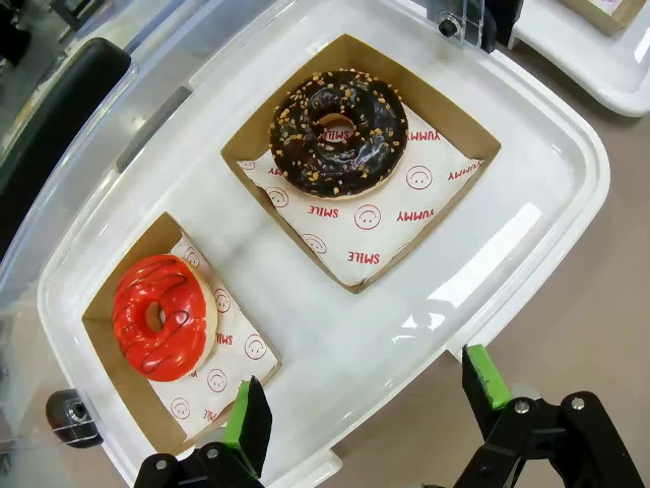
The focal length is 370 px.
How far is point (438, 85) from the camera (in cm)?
24.3
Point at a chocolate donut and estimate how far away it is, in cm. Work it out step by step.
Location: (323, 168)
Opposite edges: (270, 142), (406, 124)
Apparent size = √((406 − 270)² + (142 − 124)²) = 137 px
Actual size ≈ 9.5 cm
Depth = focal length × actual size / apparent size = 370 × 9.5 / 137 = 25.7 cm
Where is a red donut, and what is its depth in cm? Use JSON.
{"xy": [164, 355], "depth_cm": 24.2}
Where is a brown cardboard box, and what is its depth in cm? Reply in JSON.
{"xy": [346, 51], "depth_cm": 25.8}
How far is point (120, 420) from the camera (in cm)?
25.8
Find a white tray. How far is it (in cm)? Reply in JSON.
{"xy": [350, 350], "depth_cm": 23.9}
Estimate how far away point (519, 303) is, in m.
0.201
